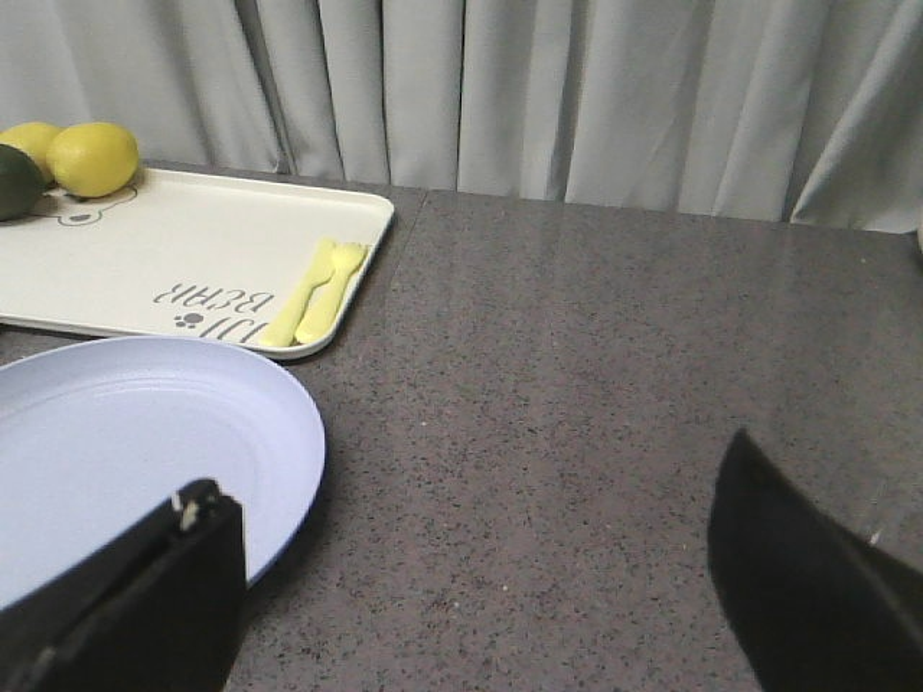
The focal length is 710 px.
[INFO] fingertip-to-plate at (113,421) distance: 14.5 inches
